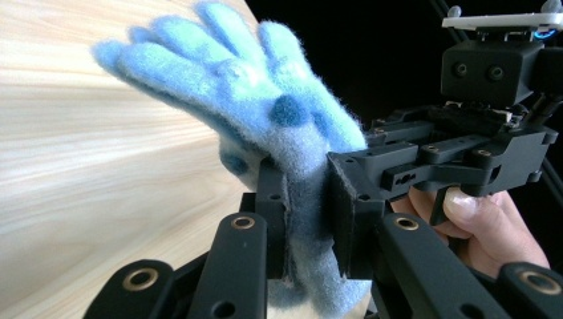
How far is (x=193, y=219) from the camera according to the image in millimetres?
251

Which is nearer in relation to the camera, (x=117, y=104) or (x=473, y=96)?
(x=473, y=96)

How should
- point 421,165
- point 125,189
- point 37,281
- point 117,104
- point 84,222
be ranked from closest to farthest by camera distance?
point 421,165 → point 37,281 → point 84,222 → point 125,189 → point 117,104

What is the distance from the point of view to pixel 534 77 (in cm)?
14.9

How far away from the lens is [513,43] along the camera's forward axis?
152 mm

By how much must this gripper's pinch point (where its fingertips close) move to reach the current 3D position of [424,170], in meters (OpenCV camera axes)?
(0.055, -0.002, 0.016)

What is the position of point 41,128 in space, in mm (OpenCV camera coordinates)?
(-163, -21, 194)

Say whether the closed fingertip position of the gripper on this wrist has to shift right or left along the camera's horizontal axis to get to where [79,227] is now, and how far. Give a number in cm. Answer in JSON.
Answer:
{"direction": "left", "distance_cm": 13.9}

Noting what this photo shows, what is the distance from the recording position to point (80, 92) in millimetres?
226

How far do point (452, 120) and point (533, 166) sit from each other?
47 millimetres

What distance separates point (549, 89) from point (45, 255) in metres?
0.292

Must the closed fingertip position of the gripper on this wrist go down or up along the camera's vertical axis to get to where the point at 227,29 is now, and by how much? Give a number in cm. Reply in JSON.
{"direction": "up", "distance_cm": 5.3}

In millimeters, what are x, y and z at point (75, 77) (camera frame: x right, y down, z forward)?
(-165, -65, 228)

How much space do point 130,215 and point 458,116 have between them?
9.08 inches

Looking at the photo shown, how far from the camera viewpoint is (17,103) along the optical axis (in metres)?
0.190

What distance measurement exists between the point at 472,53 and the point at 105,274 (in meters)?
0.257

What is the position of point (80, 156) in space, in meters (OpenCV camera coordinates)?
(-0.144, -0.003, 0.204)

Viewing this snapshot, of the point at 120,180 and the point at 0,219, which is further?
the point at 120,180

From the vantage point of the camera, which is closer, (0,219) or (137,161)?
(0,219)

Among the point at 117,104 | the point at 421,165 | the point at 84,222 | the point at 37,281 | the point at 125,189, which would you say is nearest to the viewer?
the point at 421,165

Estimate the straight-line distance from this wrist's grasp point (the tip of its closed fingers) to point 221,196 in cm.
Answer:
19.1

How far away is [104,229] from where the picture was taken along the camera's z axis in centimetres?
19.4

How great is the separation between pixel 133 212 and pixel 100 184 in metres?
0.030

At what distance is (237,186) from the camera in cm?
31.2

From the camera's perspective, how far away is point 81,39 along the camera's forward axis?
249 mm

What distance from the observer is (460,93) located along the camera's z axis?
0.572 feet

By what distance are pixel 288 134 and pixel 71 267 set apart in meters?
0.167
